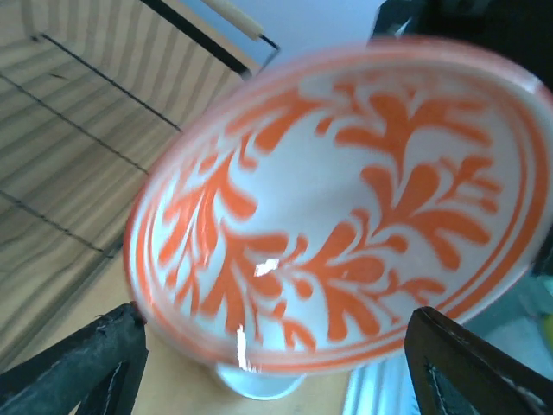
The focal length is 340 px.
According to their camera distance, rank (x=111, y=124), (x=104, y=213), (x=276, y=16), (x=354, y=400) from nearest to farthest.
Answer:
(x=104, y=213)
(x=354, y=400)
(x=111, y=124)
(x=276, y=16)

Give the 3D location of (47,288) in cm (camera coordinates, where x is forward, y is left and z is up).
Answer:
(31.6, 21.3, -7.9)

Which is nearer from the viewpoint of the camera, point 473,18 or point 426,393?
point 426,393

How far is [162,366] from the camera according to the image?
0.329m

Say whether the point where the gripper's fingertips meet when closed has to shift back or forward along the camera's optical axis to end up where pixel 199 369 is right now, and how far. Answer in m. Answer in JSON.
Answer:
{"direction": "forward", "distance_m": 0.249}

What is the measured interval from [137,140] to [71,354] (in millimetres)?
441

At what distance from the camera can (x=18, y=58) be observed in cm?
43.3

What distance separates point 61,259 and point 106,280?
4.7 cm

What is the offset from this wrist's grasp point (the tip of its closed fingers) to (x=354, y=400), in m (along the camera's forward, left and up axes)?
(0.317, -0.099, -0.206)

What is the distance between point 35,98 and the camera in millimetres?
416

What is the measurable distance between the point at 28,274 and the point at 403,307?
13.12 inches

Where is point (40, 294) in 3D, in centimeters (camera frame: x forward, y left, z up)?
(31.0, 21.6, -8.3)

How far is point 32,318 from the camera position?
11.70 inches

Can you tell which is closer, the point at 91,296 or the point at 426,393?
the point at 426,393

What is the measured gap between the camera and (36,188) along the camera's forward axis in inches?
14.12

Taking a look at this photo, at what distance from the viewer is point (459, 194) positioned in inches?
4.71

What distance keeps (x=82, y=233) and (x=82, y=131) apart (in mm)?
144

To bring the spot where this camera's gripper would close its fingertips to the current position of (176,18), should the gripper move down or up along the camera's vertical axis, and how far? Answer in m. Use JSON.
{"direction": "up", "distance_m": 0.266}

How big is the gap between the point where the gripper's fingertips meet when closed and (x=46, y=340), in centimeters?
29.5

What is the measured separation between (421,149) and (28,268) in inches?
14.02

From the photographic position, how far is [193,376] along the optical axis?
0.338 meters

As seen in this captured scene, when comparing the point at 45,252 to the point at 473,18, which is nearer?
the point at 473,18

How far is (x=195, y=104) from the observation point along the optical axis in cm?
53.0

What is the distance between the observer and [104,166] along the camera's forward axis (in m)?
0.414

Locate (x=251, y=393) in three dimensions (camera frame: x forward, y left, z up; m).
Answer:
(0.309, 0.020, -0.173)

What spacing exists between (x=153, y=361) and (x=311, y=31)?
0.657 m

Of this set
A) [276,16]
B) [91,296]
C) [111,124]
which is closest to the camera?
[91,296]
